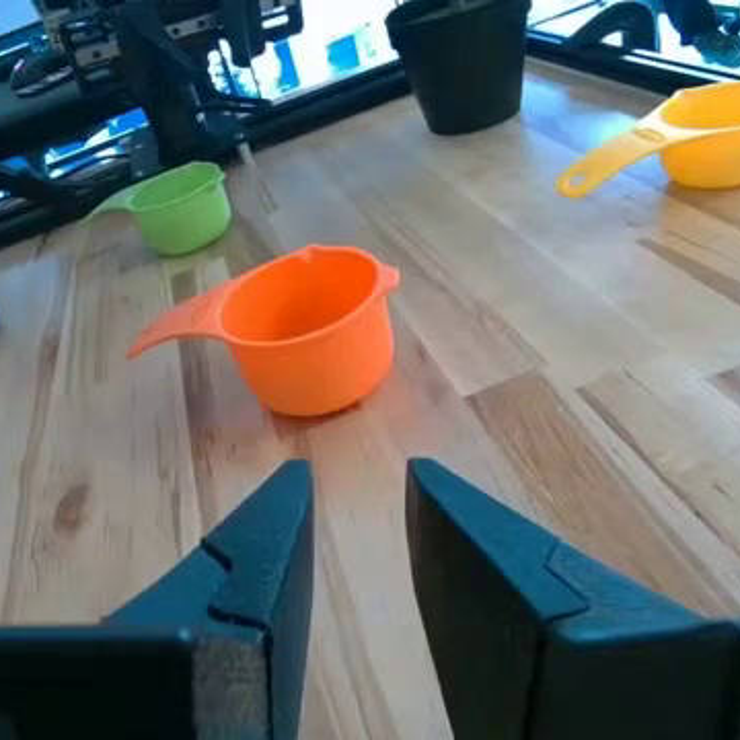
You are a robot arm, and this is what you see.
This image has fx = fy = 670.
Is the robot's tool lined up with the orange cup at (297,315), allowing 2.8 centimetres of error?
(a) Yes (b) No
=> b
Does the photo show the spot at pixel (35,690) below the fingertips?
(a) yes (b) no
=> a
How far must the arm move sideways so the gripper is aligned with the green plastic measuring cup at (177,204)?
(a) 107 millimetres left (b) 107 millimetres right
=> a
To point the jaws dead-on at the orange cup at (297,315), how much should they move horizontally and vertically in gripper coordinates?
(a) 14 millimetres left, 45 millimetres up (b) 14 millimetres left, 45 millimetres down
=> b
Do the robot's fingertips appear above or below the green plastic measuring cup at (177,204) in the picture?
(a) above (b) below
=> b
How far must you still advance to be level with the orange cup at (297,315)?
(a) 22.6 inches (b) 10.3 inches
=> b
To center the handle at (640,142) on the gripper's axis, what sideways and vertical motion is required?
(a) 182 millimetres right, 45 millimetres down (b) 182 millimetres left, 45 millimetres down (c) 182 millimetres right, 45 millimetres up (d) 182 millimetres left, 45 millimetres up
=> c
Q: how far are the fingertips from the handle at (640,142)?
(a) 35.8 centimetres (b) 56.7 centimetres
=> a
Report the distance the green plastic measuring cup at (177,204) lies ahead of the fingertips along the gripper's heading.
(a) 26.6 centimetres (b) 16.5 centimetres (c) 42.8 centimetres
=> c
